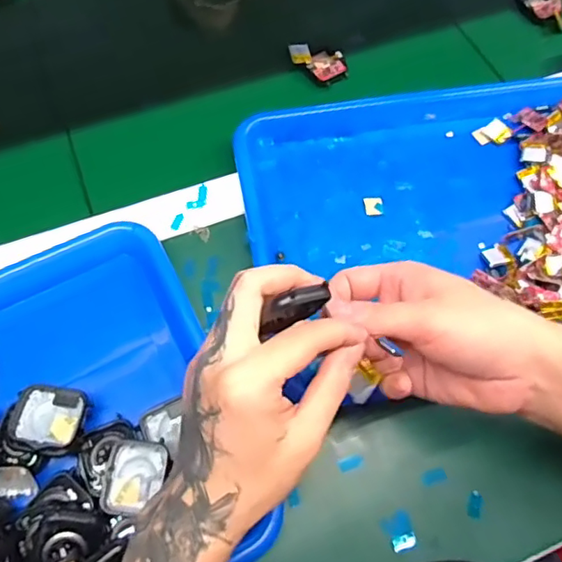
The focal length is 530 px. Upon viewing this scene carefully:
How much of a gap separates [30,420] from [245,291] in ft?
0.604

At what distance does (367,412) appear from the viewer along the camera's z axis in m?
0.395

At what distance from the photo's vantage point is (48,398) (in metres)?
0.359

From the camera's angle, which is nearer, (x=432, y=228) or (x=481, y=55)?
(x=432, y=228)

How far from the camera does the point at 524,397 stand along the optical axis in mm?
299

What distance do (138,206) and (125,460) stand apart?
204mm

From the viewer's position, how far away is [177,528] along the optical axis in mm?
271

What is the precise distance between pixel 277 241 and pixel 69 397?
0.186 m

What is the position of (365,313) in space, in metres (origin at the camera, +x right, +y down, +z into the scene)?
(0.047, 0.016, 0.302)

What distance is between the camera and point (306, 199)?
0.444 metres

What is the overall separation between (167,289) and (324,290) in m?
0.159

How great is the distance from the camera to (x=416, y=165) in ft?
1.512

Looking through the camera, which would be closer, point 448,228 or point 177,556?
point 177,556

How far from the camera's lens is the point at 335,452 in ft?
1.247

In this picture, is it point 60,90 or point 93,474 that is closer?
point 93,474

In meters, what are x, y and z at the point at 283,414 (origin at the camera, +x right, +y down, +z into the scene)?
(0.001, 0.066, 0.277)

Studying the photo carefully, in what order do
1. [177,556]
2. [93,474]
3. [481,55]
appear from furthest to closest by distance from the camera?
[481,55] > [93,474] > [177,556]

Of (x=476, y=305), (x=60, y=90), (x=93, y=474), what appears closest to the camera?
(x=476, y=305)

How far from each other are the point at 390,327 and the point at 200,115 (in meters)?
0.338

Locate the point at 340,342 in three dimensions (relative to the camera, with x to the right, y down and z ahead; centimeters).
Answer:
(3.0, 3.0, 28.1)

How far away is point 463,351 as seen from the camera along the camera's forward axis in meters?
0.288

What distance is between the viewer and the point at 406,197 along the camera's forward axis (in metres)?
0.448

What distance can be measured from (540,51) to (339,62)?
214mm
